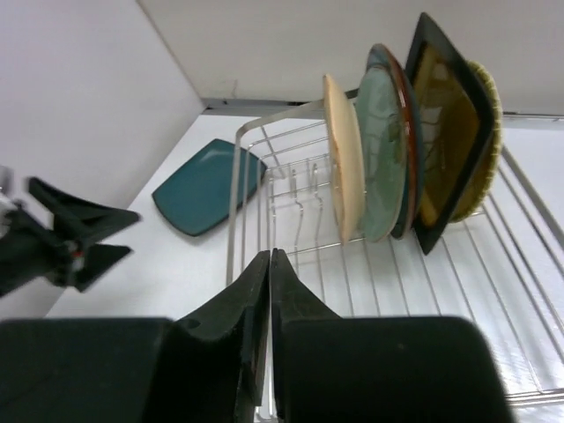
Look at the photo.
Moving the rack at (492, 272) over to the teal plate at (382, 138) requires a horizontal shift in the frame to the left.
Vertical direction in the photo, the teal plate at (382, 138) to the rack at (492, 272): down.
